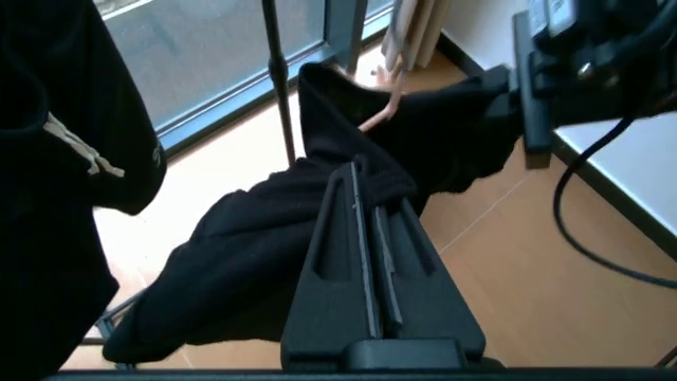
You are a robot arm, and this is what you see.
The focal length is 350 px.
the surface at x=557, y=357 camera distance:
117.5 centimetres
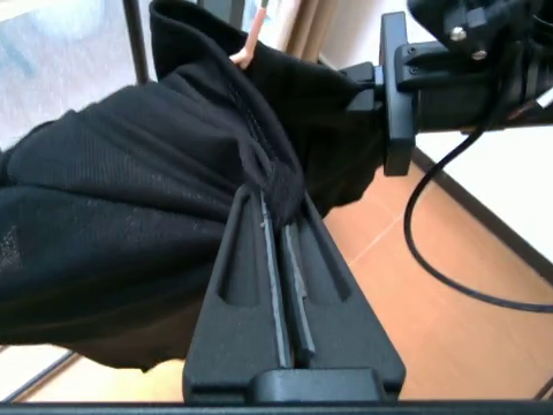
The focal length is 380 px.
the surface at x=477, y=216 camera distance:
161.7 centimetres
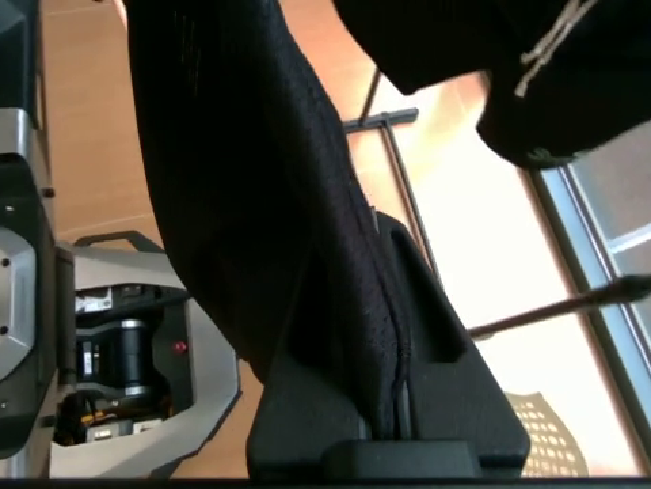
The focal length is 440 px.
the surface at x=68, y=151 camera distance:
128.2 centimetres
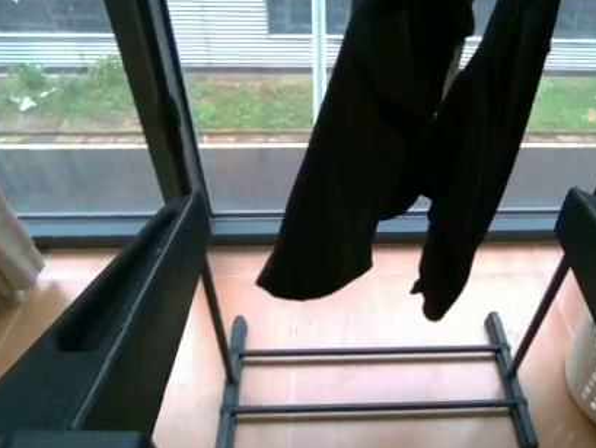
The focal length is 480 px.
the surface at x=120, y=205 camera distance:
188.9 centimetres
